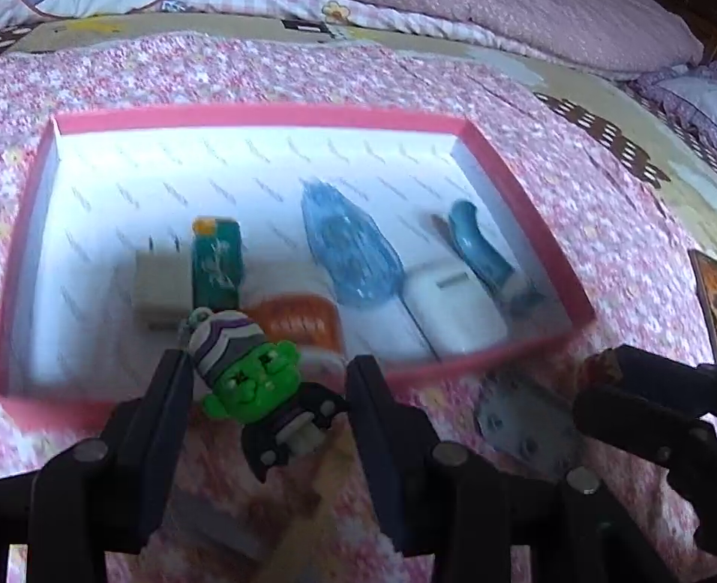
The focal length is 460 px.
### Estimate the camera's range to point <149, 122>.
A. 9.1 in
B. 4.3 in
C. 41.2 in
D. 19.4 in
A

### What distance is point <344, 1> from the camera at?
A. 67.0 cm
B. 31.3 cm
A

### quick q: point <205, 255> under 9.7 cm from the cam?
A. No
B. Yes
A

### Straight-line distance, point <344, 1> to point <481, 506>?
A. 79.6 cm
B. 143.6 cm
A

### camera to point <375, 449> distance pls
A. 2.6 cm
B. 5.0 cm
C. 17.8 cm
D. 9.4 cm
D

